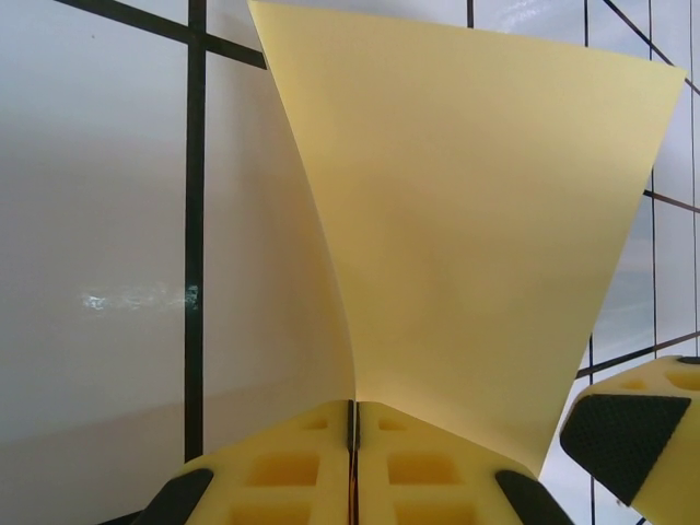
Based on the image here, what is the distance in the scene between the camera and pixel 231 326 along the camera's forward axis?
9.7cm

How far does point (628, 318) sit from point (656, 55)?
185 mm

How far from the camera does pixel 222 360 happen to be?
9.6 cm

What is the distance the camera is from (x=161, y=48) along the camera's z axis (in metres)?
0.089

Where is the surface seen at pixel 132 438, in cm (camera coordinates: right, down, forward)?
(-4.2, 3.4, 8.4)

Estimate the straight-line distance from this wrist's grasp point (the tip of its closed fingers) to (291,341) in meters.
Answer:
0.026

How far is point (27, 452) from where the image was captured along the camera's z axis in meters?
0.074

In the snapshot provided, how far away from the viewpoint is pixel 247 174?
0.101 meters

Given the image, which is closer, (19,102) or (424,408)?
(19,102)

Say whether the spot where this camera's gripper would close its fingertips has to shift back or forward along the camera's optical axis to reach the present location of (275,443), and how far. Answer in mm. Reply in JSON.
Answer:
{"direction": "back", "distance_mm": 22}

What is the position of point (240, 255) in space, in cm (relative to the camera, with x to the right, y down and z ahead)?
(-2.5, -0.2, 9.9)

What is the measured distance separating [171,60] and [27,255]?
48 mm

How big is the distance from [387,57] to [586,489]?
0.735 ft

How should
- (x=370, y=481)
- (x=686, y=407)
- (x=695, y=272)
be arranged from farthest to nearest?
1. (x=695, y=272)
2. (x=686, y=407)
3. (x=370, y=481)

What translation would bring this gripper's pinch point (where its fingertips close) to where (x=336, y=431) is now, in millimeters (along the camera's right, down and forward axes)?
(-3, -5, -18)

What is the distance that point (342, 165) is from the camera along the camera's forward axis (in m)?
0.096

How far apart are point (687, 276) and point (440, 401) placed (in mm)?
325

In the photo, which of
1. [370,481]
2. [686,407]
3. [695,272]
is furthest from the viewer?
[695,272]

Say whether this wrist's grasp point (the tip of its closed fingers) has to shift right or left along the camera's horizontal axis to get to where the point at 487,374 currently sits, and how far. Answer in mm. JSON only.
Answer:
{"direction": "right", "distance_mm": 33}

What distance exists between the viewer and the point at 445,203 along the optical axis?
100mm

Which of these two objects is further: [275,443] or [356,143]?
[356,143]

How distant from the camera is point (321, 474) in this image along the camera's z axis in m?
0.063

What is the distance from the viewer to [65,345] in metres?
0.077

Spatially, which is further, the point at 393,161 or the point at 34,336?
the point at 393,161

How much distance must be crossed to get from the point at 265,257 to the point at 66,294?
1.61 inches

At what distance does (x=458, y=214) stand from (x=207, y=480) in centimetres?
7.3

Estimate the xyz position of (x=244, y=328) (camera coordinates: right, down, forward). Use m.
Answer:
(-0.024, 0.015, 0.100)
